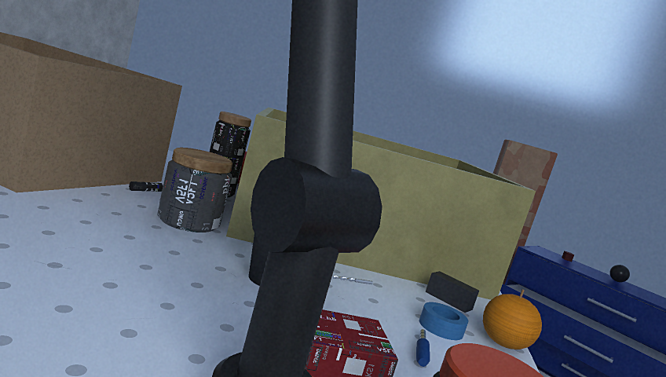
The image puts the plug near 422,349 at a depth of 45.3 cm.
The image puts the block near 452,291 at a depth of 62.9 cm.
The image puts the box near 350,348 at a depth of 38.3 cm.
The image puts point 341,53 at a depth of 27.6 cm.
The image puts point 284,318 at a depth of 27.5 cm.
The image puts point 462,306 at a depth of 61.9 cm.
The block near 452,291 and the plug near 422,349 sit about 19.0 cm from each other.
